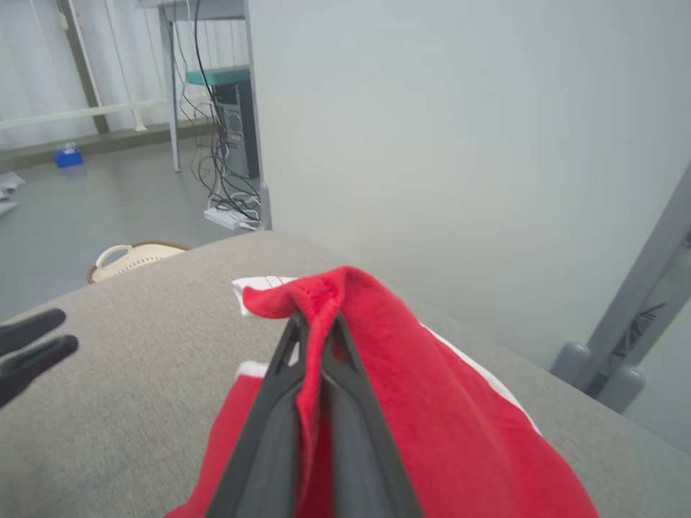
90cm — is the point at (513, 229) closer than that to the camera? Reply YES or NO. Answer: YES
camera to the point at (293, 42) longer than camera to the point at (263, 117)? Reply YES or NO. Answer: NO
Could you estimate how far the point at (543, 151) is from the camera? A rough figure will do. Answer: about 53cm
